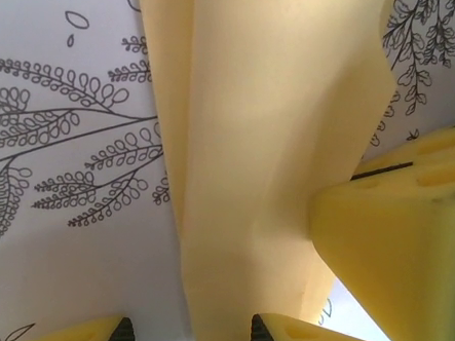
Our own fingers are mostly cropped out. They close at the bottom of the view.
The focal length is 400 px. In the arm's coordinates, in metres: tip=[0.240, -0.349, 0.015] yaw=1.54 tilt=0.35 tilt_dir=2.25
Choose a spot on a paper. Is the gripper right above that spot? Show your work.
Paper: at (262, 91)
Going straight down, the gripper lands at: (188, 326)
Gap right in the picture: about 0.015 m
Gap up in the picture: about 0.054 m
Picture right, in the arm's axes = (cos(yaw), sin(yaw)) = (cos(1.54), sin(1.54)) = (0.031, 1.000)
Picture up, in the arm's axes = (-sin(yaw), cos(yaw)) = (-1.000, 0.031)
Move = gap right * picture right + gap up * picture up = 0.015 * (0.031, 1.000) + 0.054 * (-1.000, 0.031) = (-0.054, 0.017) m
New position = tip + move = (0.240, -0.349) + (-0.054, 0.017) = (0.186, -0.332) m
Distance to move = sqrt((-0.054)^2 + 0.017^2) = 0.057 m
Lined up (within 0.02 m)? 0.057 >= 0.02, so no
